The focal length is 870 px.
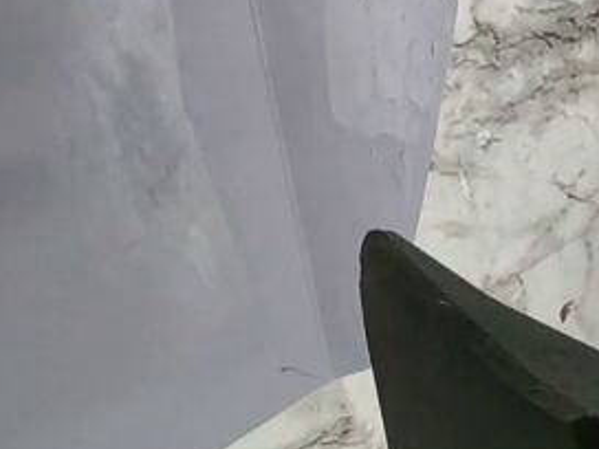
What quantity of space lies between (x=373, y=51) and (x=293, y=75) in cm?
3.1

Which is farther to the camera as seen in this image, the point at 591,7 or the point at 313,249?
the point at 591,7

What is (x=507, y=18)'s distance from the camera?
0.29 m

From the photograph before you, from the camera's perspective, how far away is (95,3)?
19.5cm

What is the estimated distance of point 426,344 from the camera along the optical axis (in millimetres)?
115

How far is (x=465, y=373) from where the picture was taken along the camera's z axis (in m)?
0.10

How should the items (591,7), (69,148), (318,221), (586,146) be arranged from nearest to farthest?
(69,148) < (318,221) < (591,7) < (586,146)

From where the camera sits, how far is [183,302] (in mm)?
241

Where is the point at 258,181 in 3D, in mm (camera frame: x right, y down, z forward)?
(-12, -12, 245)

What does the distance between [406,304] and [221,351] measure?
0.14m

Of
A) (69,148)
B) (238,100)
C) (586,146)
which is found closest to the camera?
(69,148)

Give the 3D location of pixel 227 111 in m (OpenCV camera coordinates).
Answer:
(-0.019, -0.031, 0.230)

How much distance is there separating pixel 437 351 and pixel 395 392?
23mm

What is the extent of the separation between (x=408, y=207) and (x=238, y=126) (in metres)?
0.08

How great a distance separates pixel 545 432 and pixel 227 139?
6.46 inches

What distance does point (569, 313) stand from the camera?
1.242 feet

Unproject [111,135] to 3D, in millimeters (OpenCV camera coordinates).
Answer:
(-47, -22, 209)

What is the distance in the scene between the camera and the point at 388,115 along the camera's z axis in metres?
0.27

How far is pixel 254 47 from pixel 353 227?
0.07m

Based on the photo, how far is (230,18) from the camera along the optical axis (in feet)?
0.73

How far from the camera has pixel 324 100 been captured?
0.25 metres

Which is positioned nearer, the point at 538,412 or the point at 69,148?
the point at 538,412

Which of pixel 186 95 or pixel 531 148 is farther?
pixel 531 148
